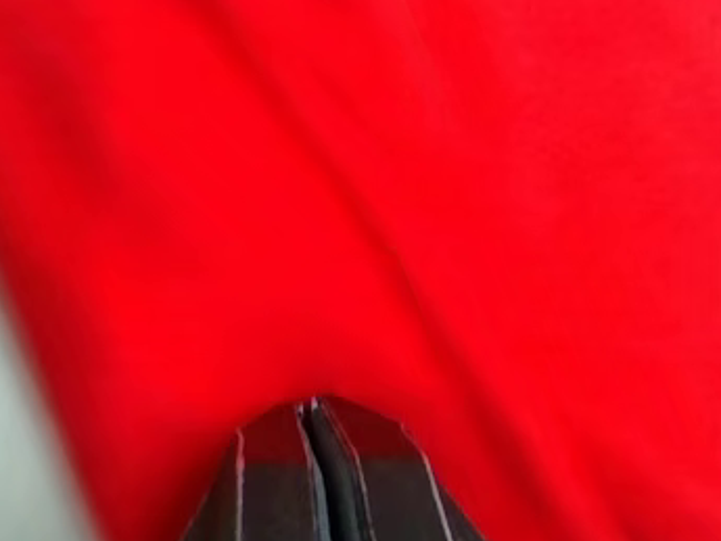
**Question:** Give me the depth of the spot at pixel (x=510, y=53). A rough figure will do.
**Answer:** Its depth is about 4 in.

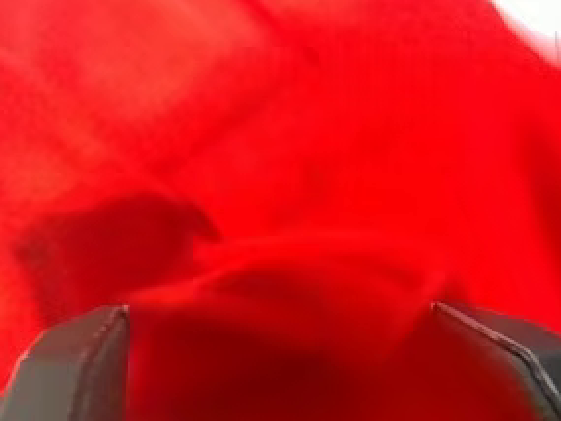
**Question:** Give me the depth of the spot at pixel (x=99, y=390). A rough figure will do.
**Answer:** Its depth is about 3 in.

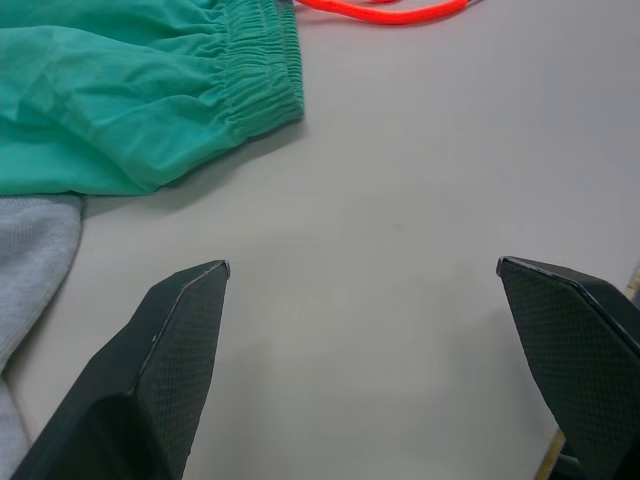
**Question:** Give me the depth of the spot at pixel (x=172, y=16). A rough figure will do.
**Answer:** Its depth is about 8 in.

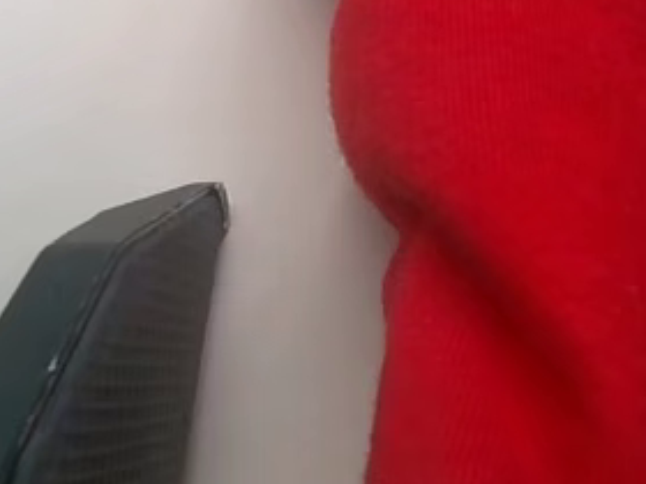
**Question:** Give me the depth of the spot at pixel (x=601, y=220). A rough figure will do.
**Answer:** Its depth is about 3 in.

